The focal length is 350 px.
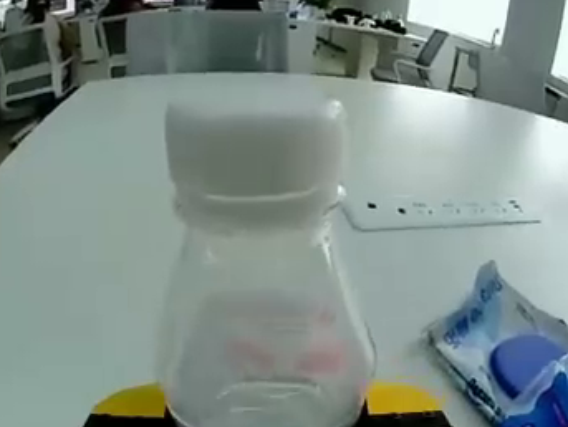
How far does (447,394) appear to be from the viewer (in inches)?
7.38

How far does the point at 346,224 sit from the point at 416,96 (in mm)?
608

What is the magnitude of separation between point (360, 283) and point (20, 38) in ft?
8.239

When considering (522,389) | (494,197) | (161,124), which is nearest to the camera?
(522,389)

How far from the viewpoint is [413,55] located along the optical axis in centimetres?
293.3

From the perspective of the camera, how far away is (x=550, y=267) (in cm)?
30.3

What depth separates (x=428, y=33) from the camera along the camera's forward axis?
3.341 m

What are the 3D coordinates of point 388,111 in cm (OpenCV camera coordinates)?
(20.3, -19.8, 63.9)

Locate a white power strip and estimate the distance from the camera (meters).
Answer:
[441, 212], 0.363 meters

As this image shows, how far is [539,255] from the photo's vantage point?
0.318 meters

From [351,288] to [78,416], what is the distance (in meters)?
0.212

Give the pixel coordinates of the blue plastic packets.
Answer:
(550, 407)

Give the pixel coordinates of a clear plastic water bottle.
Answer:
(262,333)

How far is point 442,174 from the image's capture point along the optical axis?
44.3cm

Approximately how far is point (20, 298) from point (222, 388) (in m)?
0.243

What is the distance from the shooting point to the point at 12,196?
31.8 cm

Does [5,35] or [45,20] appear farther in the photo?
[45,20]

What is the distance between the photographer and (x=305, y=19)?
2.808 m

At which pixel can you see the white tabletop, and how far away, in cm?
[43, 283], 22.8 cm

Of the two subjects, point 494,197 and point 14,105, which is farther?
point 14,105

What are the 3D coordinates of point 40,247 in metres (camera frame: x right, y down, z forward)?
(-0.219, 0.028, 0.260)
